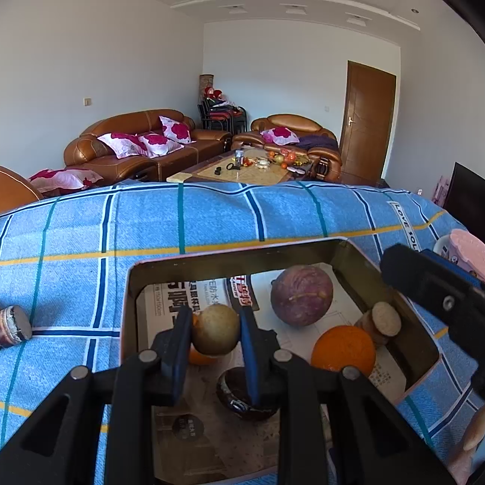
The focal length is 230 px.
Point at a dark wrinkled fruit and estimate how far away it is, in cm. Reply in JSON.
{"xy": [303, 290], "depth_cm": 14.8}
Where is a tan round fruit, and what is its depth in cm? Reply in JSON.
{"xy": [216, 327], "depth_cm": 10.5}
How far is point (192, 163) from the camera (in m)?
2.400
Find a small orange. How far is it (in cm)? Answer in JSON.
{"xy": [343, 346], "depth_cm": 12.1}
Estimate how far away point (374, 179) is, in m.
3.322
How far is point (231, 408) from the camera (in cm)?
10.4
